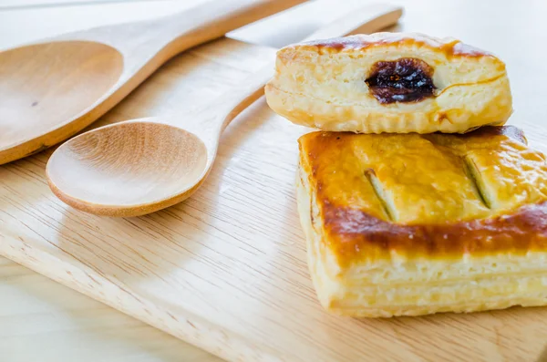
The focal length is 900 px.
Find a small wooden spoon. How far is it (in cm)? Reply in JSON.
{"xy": [167, 145], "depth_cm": 29.7}
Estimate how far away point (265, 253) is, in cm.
26.0
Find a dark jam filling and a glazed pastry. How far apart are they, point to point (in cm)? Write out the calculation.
Dark jam filling: at (401, 80), depth: about 26.1 cm
Glazed pastry: at (389, 84), depth: about 26.2 cm
Difference across the image: about 0.3 cm
Depth difference = 26.2 - 26.1 = 0.1 cm
Straight-line distance = sqrt(difference across the image^2 + depth difference^2) = sqrt(0.3^2 + 0.1^2) = 0.3 cm
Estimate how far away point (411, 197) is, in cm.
23.9
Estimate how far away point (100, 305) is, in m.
0.257
